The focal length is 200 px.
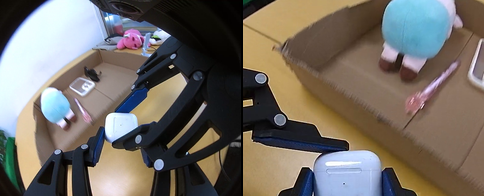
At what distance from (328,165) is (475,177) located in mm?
190

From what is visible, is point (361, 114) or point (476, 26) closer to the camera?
point (361, 114)

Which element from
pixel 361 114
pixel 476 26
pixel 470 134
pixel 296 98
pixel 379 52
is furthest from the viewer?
pixel 476 26

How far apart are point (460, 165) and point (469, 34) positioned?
0.955ft

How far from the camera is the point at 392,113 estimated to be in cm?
25.7

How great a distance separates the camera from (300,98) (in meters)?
0.287

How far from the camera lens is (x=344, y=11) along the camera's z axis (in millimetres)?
302

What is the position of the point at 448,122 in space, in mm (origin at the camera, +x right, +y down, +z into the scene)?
(113, 29, 245)

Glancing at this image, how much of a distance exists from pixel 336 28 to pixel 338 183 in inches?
10.33

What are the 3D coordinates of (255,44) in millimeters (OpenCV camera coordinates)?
(-243, -130, 397)

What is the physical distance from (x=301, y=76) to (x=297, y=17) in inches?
11.13

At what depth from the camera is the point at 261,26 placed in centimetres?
44.9

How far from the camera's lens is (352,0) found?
48.4cm

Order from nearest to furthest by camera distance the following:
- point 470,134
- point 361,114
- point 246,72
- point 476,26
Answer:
point 246,72
point 361,114
point 470,134
point 476,26

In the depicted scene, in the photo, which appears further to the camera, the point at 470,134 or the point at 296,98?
the point at 296,98

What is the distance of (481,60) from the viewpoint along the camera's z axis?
0.304 meters

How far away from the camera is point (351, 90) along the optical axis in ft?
0.930

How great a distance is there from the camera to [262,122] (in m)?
0.098

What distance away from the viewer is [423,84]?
0.284 metres

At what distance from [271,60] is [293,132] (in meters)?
0.296

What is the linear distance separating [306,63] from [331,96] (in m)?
0.099

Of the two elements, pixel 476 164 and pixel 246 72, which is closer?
pixel 246 72

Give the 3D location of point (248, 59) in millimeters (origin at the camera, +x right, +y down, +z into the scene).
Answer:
(-238, -86, 362)
